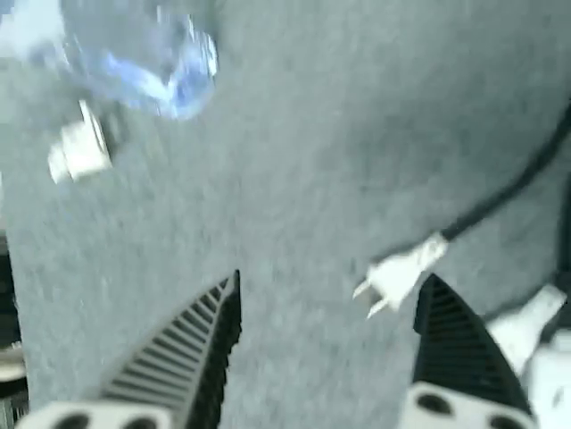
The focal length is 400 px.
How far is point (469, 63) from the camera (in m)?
0.20
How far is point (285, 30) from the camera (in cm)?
23.6
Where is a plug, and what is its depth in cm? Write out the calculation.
Location: (391, 279)
Edges: (384, 259), (414, 284)
Apparent size = √((414 − 384)² + (284 − 259)²) = 39 px
Physical size ≈ 2.0 cm
Depth = focal length × physical size ÷ apparent size = 400 × 2.0 ÷ 39 = 20.5 cm
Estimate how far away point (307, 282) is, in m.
0.24
